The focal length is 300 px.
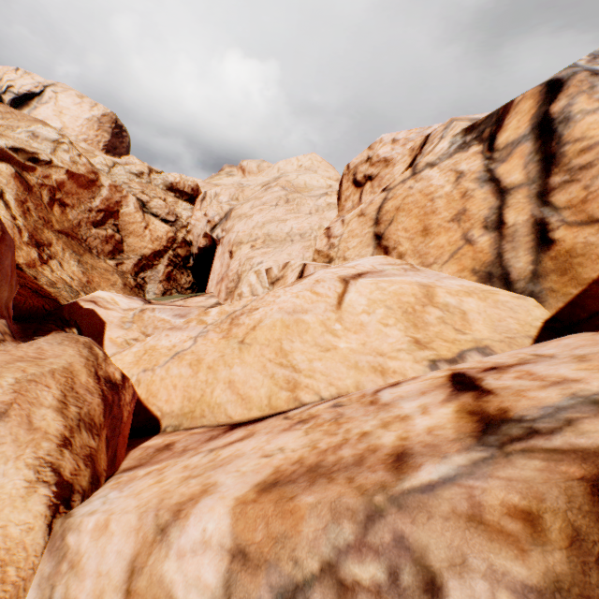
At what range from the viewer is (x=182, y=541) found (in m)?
2.34

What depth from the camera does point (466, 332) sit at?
664 cm

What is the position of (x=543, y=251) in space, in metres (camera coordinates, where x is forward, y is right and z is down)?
(6.95, 5.66, -1.12)

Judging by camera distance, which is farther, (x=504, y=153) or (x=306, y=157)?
(x=306, y=157)

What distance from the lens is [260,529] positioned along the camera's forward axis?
7.00 ft

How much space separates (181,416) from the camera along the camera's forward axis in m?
6.87

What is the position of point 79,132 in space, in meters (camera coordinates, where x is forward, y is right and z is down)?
(78.69, -57.91, -43.89)

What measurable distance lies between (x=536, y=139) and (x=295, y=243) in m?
9.94

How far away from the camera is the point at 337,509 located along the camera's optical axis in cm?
200

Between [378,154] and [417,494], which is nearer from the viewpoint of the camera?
[417,494]

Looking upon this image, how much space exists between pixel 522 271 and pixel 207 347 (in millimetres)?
8198

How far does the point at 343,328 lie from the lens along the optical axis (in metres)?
7.39

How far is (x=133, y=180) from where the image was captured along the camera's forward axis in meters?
23.9

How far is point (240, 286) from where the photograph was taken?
44.5 feet

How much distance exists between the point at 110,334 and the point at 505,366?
41.7 ft

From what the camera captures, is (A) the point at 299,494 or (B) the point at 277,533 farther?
(A) the point at 299,494

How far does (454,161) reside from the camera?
10.1 m

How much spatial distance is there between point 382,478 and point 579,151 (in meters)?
9.01

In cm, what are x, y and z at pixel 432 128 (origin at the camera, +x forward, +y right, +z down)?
(1416, 630, -807)

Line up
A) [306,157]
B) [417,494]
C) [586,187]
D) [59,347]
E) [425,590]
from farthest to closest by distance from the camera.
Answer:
[306,157] → [586,187] → [59,347] → [417,494] → [425,590]

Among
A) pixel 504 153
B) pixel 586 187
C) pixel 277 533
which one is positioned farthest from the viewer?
pixel 504 153

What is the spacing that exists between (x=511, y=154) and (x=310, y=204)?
11.7m

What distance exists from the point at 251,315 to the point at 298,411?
419 centimetres
